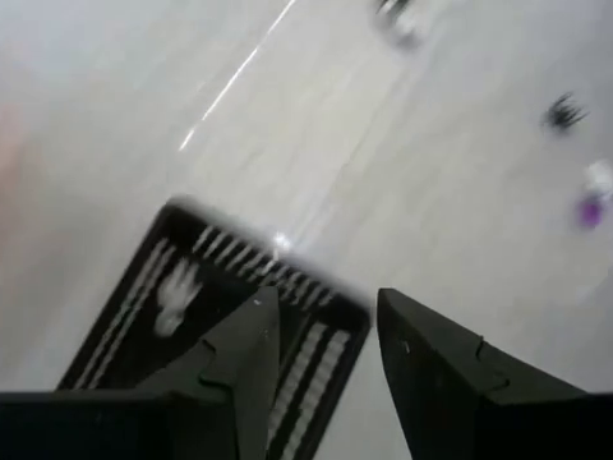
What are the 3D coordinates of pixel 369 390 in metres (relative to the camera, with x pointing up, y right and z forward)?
(-0.098, 0.038, 0.253)

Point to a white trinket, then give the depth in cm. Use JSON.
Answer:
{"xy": [176, 297], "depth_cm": 21.4}

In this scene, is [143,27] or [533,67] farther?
[533,67]

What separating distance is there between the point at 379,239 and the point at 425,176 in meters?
0.06

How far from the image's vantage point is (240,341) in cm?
7.4

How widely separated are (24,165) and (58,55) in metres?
0.06

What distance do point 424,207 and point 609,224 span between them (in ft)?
0.53

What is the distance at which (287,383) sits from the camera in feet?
0.73

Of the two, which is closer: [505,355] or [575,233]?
[505,355]

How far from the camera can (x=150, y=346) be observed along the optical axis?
0.694 feet

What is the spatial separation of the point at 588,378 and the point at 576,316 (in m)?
0.05

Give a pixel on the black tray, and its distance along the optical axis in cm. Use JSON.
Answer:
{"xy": [199, 281], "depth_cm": 22.2}

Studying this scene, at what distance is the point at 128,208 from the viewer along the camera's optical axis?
0.22m

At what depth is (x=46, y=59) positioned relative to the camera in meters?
0.22

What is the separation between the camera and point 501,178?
0.30 metres

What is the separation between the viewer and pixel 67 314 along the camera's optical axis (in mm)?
208

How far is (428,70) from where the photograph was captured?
0.29 m

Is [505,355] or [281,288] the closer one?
[505,355]

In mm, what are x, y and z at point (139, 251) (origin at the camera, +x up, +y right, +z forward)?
(-9, -70, 170)
